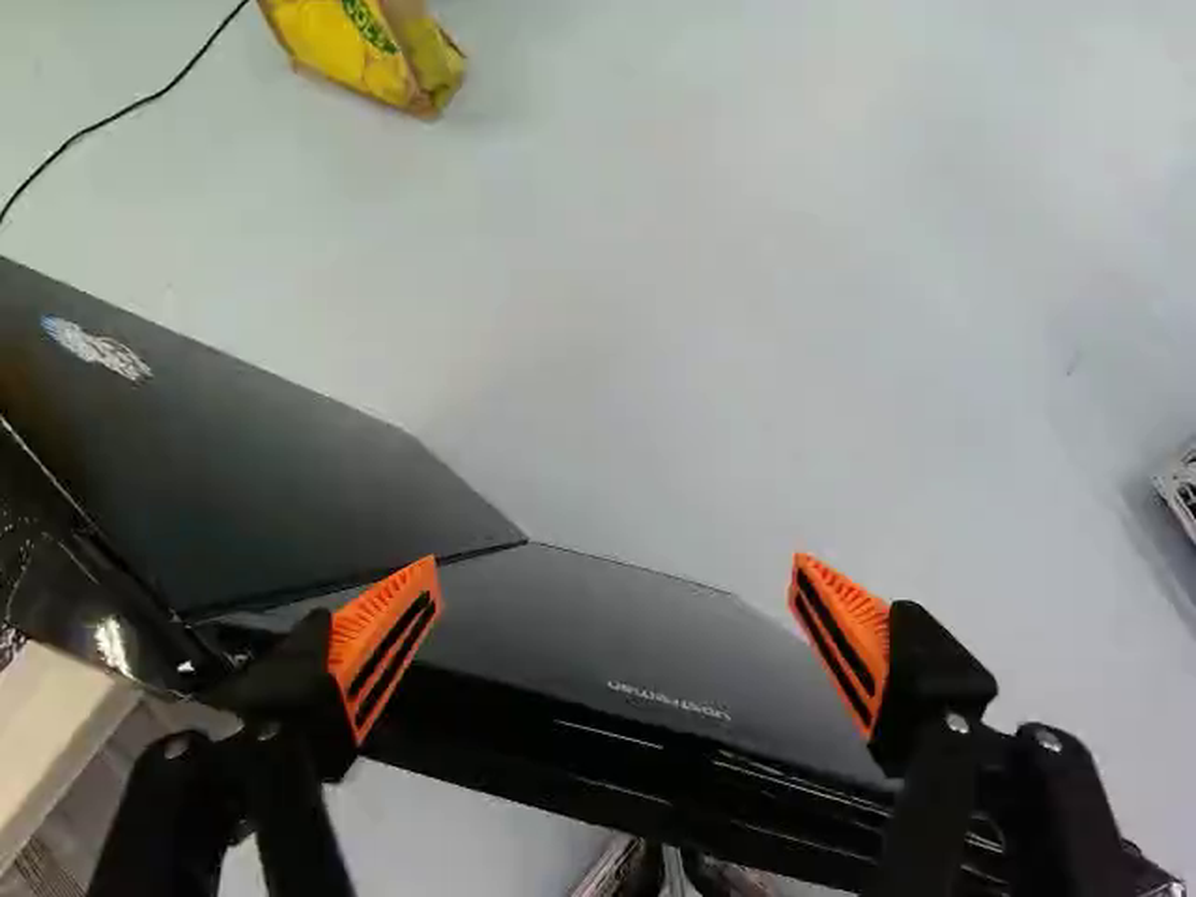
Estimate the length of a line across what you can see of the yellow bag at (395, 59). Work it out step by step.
Actual span ≈ 43.7 cm
Opposite edges: (292, 59), (464, 59)
Span in the image = 464 - 292 = 172 px
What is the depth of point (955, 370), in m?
1.035
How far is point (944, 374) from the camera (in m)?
1.034
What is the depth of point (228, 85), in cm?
115.1
